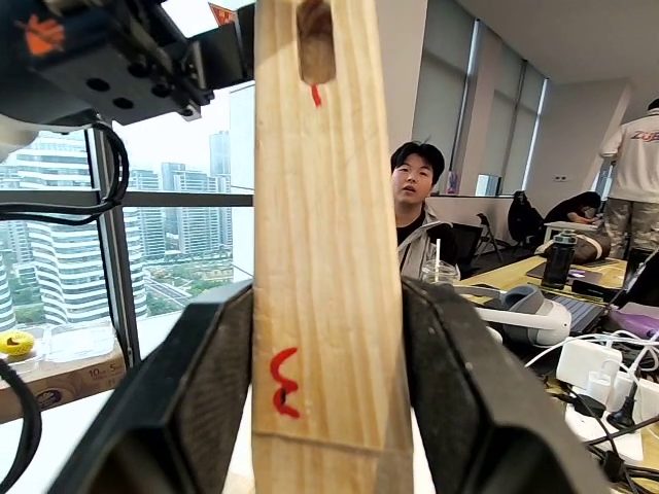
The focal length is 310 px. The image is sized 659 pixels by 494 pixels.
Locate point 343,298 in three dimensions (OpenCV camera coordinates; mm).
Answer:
(4, 9, 83)

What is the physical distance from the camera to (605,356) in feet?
1.640

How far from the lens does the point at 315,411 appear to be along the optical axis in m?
0.079

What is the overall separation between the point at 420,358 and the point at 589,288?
4.559ft

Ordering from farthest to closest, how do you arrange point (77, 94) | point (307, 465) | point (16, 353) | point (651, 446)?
point (16, 353)
point (651, 446)
point (77, 94)
point (307, 465)

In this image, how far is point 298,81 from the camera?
9.5cm

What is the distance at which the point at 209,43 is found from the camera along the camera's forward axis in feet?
0.423

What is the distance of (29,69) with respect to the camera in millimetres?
97

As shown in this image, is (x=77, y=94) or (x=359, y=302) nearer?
(x=359, y=302)

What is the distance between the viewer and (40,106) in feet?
0.398

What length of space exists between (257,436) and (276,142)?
81 millimetres

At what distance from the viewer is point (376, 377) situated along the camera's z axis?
0.261ft

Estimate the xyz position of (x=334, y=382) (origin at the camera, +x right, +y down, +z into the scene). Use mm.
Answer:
(1, 30, 80)

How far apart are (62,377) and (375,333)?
4.523ft

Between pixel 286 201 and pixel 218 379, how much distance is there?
5.0 cm

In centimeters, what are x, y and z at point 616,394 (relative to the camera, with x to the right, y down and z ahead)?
(42.9, 19.3, 46.3)

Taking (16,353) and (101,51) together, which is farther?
(16,353)

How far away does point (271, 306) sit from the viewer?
84mm

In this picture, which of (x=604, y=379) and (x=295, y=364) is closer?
(x=295, y=364)

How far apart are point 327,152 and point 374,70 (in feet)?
0.097

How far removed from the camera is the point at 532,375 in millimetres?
57

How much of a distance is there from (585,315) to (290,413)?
1.050m

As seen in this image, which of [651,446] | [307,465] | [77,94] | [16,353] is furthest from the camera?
[16,353]
